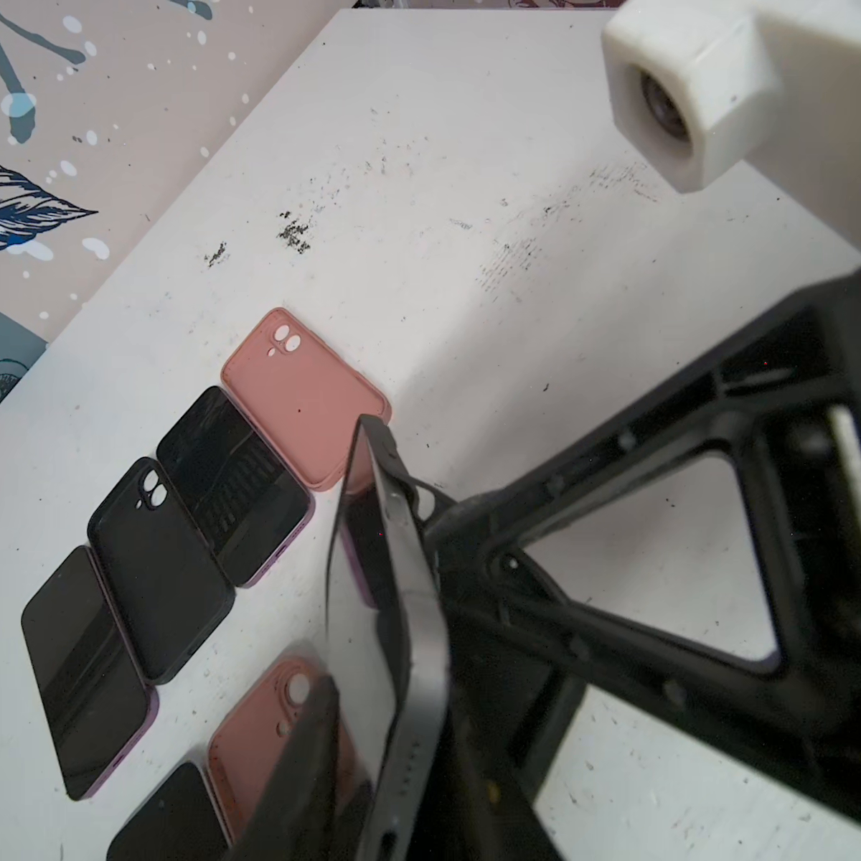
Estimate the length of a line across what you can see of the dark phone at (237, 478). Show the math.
Real span ≈ 7.3 cm
Edge pixels: (191, 517), (272, 450)
Apparent span = sqrt((272 - 191)^2 + (517 - 450)^2) = 105 px
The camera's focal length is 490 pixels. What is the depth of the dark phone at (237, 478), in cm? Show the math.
Distance = focal length * real span / apparent span = 490 * 7.3 / 105 = 34.1 cm
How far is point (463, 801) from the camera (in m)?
0.07
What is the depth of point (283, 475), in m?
0.32
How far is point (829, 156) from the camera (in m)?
0.08
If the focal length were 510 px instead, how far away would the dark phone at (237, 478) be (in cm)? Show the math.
Distance = focal length * real span / apparent span = 510 * 7.3 / 105 = 35.5 cm
